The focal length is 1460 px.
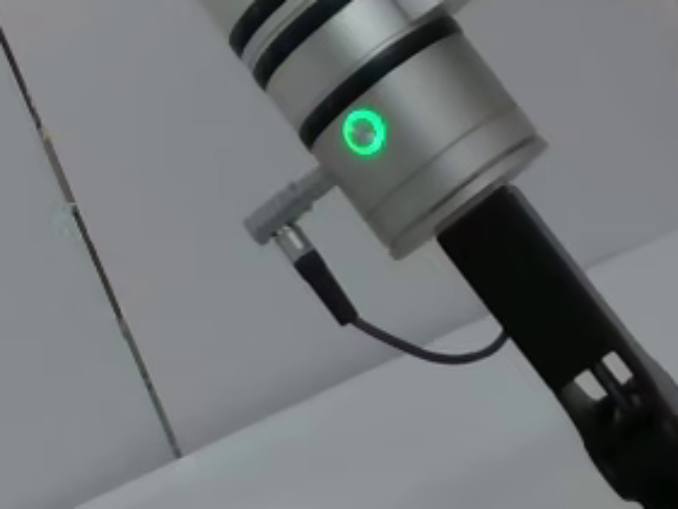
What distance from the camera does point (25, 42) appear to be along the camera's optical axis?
33.61 inches

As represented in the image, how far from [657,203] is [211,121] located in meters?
0.301

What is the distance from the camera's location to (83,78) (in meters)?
0.865

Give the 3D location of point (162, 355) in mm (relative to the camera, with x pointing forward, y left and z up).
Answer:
(902, 109, -63)

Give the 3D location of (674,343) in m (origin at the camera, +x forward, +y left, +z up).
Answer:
(0.763, -0.173, -0.046)

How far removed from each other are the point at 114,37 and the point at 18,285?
159 mm

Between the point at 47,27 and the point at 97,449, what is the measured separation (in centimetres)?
25.8

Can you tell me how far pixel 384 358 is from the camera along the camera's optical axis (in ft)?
3.081

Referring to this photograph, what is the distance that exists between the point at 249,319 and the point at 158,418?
8.4 centimetres

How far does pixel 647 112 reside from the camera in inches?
37.62

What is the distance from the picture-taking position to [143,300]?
894mm

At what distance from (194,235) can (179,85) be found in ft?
0.301

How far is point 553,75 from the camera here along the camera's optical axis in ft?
3.070

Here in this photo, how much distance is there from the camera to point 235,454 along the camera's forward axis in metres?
0.856

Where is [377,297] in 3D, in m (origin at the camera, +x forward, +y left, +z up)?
(0.930, -0.025, -0.028)

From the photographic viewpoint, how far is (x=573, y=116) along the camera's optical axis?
944 mm

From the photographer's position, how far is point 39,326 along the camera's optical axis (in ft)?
2.878

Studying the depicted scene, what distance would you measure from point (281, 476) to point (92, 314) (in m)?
0.176
